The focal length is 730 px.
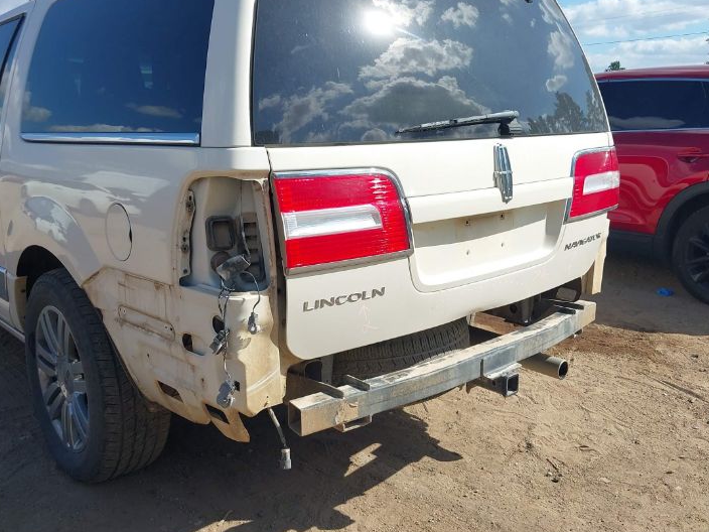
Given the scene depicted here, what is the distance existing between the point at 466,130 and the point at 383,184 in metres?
0.56

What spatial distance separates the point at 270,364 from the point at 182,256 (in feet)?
1.54

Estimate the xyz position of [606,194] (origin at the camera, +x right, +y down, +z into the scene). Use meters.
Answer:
(1.28, -0.36, 3.66)

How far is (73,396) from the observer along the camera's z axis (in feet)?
11.3

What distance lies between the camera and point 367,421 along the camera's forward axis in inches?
106

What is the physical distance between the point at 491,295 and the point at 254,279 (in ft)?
3.80

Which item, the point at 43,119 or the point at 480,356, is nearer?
the point at 480,356

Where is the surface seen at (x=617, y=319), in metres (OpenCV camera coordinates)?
(2.10, 0.43, 5.76)

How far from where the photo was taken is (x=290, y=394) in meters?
2.62

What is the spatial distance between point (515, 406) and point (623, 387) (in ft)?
2.57

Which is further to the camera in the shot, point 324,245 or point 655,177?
point 655,177

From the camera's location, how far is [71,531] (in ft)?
10.2

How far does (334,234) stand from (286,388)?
605mm

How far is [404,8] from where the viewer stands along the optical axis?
110 inches

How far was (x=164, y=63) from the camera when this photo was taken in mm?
2661

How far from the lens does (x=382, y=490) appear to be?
10.9 feet

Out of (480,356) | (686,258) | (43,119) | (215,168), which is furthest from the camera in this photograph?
(686,258)

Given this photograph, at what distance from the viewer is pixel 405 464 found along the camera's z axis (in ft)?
11.6

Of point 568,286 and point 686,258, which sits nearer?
point 568,286

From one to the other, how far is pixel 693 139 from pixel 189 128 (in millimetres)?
5061

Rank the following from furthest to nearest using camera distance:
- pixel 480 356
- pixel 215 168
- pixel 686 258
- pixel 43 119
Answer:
pixel 686 258
pixel 43 119
pixel 480 356
pixel 215 168

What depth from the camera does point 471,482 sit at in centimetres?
338

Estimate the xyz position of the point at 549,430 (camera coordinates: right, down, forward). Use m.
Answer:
(1.04, 0.88, 3.86)
